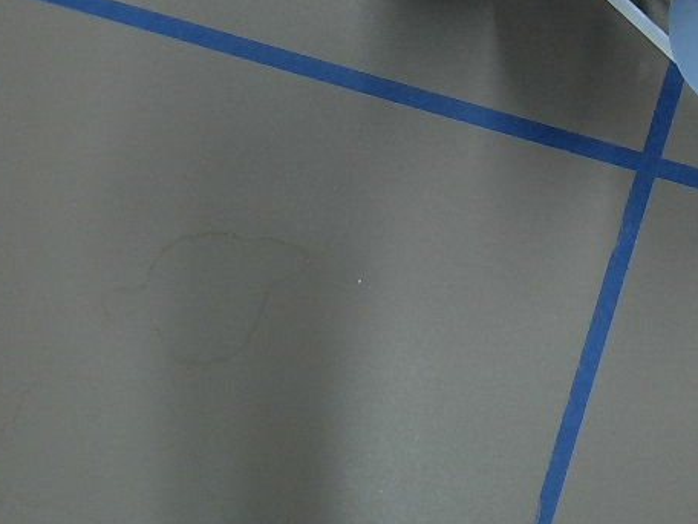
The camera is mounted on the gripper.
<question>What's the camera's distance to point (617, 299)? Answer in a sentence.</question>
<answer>Relative to the camera, point (617, 299) sits at a depth of 34.8cm.</answer>
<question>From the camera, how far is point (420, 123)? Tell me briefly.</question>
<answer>By my estimate, point (420, 123) is 34.6cm from the camera.</answer>
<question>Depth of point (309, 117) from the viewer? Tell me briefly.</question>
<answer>Along the camera's viewing axis, point (309, 117) is 34.9cm out.</answer>
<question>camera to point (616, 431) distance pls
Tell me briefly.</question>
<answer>From the viewpoint of this photo, point (616, 431) is 35.4cm away.</answer>
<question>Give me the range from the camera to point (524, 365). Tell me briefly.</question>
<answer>The distance from the camera to point (524, 365) is 35.4cm.</answer>
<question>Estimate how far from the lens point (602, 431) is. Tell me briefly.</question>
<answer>Point (602, 431) has a depth from the camera of 35.5cm.</answer>
